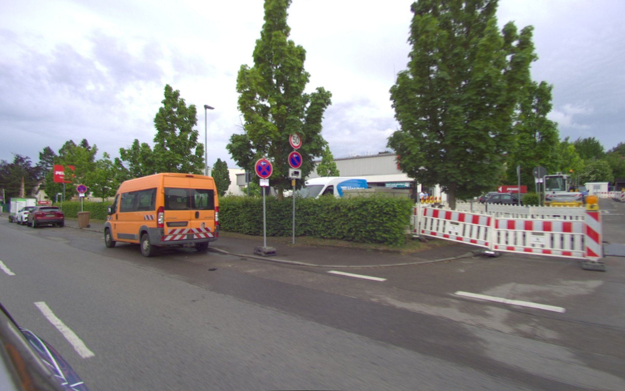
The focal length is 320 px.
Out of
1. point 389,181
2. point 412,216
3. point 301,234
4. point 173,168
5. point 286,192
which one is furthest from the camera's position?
point 389,181

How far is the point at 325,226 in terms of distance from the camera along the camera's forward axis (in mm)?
11500

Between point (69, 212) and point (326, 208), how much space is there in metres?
35.4

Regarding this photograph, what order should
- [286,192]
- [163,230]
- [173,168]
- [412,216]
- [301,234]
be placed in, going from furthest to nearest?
[173,168]
[286,192]
[301,234]
[412,216]
[163,230]

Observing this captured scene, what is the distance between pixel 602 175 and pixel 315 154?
253 feet

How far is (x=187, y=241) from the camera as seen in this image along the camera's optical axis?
32.4 feet

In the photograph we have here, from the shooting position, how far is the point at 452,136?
458 inches

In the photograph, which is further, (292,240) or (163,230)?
(292,240)

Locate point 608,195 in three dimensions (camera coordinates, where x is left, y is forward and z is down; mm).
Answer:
(-52237, 56339, 86)

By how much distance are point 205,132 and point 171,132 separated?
11.5 ft

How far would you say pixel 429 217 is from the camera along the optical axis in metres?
10.4

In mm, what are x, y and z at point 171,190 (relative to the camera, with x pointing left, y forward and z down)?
(4058, 9683, -101)

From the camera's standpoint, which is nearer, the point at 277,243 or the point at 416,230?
the point at 416,230

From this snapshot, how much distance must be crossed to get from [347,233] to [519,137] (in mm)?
5903

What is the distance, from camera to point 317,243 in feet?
37.6

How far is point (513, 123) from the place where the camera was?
981 centimetres

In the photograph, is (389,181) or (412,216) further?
(389,181)

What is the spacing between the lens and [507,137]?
9.84m

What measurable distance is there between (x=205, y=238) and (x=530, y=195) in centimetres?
2010

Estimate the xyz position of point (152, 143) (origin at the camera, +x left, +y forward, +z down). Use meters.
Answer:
(9.76, 20.45, -3.14)

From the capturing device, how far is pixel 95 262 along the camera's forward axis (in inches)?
360

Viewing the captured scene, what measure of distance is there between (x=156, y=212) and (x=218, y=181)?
61.9 m

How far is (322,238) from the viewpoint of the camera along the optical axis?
11.6 metres
